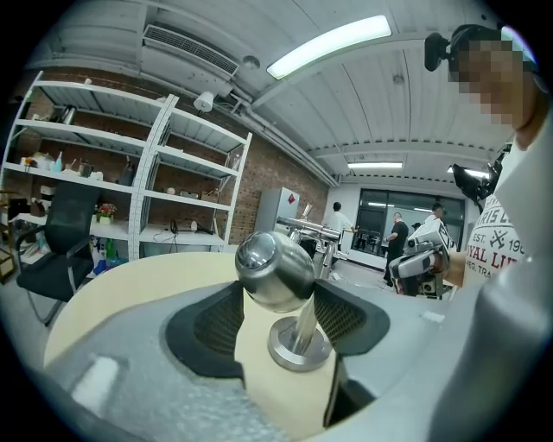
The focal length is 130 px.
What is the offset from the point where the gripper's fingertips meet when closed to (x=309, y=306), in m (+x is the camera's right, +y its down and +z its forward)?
(0.054, 0.115, 0.112)

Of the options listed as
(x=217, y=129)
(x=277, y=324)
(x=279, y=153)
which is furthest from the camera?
(x=279, y=153)

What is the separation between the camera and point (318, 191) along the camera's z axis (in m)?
4.118

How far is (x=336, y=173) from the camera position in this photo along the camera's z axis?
4166 mm

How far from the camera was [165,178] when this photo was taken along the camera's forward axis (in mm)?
1330

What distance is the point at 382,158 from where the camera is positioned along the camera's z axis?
7.958 ft

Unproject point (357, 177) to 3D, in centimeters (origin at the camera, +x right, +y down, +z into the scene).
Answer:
(268.0, -142.8, 386.2)

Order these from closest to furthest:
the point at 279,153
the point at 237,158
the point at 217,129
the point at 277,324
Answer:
1. the point at 277,324
2. the point at 217,129
3. the point at 237,158
4. the point at 279,153

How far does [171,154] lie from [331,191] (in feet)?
15.786

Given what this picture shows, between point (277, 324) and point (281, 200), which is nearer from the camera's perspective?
point (277, 324)

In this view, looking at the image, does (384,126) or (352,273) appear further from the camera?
(352,273)

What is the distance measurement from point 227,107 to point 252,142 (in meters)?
0.756

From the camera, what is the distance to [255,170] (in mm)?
2325

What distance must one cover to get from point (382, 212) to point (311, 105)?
3808mm

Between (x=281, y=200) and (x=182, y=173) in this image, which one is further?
(x=281, y=200)

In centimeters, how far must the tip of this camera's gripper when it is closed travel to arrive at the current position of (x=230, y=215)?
144.7

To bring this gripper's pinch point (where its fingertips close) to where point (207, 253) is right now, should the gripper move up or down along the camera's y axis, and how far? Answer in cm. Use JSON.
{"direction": "down", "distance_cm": 14.1}

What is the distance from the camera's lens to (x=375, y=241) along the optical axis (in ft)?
11.842

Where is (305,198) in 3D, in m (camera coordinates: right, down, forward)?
(0.795, -0.619, 3.639)

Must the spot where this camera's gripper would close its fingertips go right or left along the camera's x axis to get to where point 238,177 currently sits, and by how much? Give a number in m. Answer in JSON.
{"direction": "left", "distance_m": 0.457}

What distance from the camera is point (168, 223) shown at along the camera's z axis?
1.453 metres

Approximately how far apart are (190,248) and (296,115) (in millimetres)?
2809

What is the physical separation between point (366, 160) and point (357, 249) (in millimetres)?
2801

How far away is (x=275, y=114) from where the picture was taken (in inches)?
78.75

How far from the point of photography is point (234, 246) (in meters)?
2.253

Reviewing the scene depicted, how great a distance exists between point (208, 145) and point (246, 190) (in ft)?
3.186

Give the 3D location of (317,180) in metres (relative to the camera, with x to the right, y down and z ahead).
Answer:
(1.284, -1.255, 3.991)
